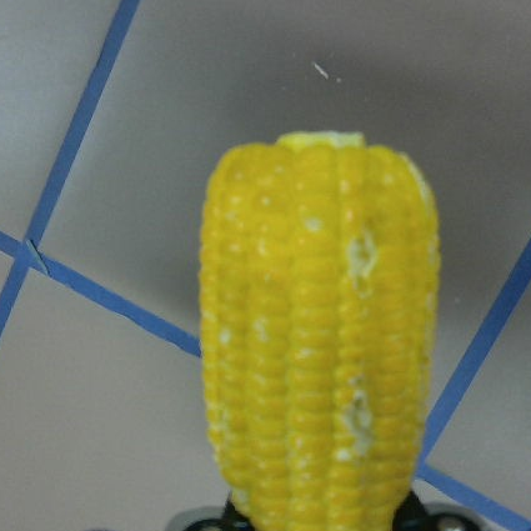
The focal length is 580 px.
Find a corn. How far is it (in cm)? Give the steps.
Pixel: (321, 258)
Edge pixels: (203, 351), (430, 351)
Span in the image = 430 − 203 = 227 px
Actual span ≈ 4.5 cm
Distance from the camera = focal length × actual span / span in the image = 580 × 4.5 / 227 = 11.5 cm
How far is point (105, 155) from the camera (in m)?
0.31
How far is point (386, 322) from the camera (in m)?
0.11
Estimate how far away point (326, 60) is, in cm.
29.0
